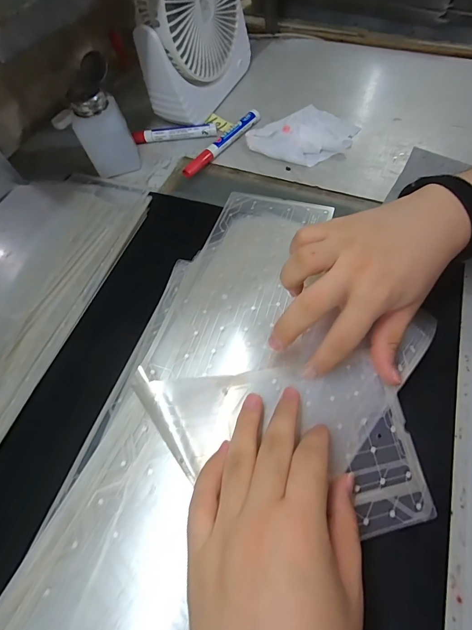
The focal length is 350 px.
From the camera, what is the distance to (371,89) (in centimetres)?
44.9

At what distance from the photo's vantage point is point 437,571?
10.21 inches

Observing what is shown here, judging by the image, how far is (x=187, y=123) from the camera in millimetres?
444

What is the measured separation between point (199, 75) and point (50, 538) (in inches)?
18.81

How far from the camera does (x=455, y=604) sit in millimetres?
238

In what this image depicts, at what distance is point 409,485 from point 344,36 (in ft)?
2.215

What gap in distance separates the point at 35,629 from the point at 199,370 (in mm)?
155

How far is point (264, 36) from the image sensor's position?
545mm

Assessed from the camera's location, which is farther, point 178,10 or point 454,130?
point 454,130

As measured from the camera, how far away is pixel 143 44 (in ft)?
1.172

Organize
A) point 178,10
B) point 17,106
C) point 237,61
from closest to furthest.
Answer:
1. point 178,10
2. point 237,61
3. point 17,106

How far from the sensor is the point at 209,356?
0.282m

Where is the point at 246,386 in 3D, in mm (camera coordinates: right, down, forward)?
(10, 47, 270)

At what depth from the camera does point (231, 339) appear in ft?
0.933

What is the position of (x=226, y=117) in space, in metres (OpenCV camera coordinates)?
(-0.013, -0.296, 0.472)

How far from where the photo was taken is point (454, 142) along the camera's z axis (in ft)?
1.277

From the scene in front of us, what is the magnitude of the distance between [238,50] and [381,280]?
0.449 meters

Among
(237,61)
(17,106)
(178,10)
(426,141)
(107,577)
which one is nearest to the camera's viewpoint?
(107,577)

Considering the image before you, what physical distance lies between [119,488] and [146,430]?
0.035m

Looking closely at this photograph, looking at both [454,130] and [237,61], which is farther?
[237,61]

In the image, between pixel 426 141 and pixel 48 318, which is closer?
pixel 48 318

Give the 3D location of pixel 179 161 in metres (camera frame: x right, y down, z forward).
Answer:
(-0.073, -0.209, 0.444)

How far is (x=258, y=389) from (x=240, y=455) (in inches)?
2.08
